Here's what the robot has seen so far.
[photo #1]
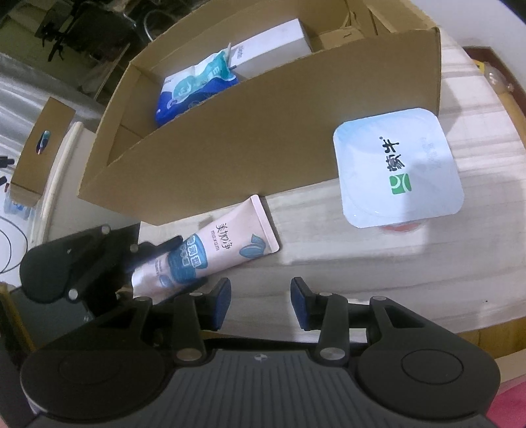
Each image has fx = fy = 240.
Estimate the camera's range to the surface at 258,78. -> about 0.097 meters
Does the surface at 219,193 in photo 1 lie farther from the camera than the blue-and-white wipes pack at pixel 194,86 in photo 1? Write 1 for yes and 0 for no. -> 0
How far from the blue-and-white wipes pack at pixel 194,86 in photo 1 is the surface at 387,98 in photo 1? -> about 0.241 meters
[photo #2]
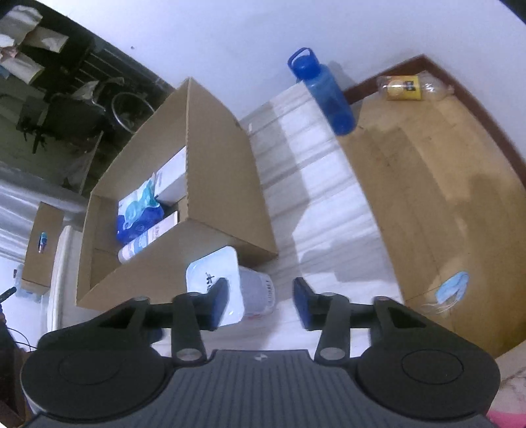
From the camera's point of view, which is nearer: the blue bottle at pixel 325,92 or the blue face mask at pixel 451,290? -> the blue face mask
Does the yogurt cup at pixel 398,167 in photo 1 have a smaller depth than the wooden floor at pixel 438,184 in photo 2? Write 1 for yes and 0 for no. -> 1
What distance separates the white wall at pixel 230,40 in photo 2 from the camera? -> about 0.531 meters
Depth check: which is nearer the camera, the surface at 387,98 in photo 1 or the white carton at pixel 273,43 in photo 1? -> the surface at 387,98 in photo 1
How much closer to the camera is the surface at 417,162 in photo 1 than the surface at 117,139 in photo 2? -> 1.580 meters
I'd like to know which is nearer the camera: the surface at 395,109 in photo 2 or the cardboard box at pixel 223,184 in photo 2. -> the cardboard box at pixel 223,184 in photo 2
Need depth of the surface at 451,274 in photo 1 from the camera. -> about 0.123 meters
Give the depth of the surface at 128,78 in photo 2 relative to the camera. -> about 1.590 meters
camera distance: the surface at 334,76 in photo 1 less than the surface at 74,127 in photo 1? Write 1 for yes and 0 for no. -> 1
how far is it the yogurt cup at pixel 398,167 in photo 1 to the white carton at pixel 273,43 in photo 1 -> about 0.212 meters
